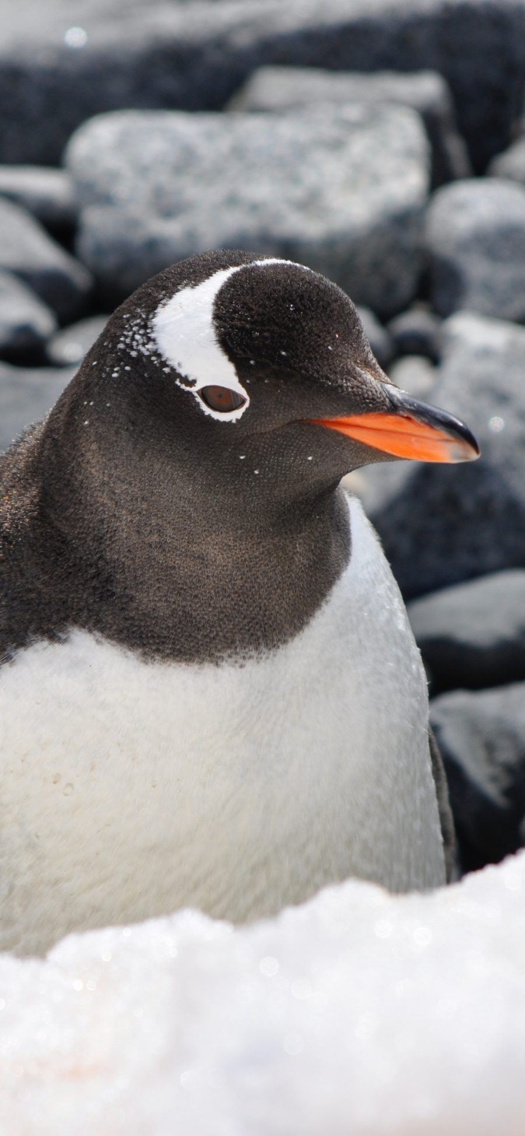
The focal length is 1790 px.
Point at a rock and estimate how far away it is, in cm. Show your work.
Position in the image: (255, 193)
Endpoints: (77, 186), (425, 200)
Apparent size = √((425 - 77)² + (200 - 186)²) = 348 px
Actual size ≈ 39.0 cm
Distance from the camera = focal length · actual size / apparent size = 1790 · 39.0 / 348 = 200.6 cm
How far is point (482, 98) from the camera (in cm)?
240.3
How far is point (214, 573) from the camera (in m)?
0.836
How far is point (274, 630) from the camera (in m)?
0.851
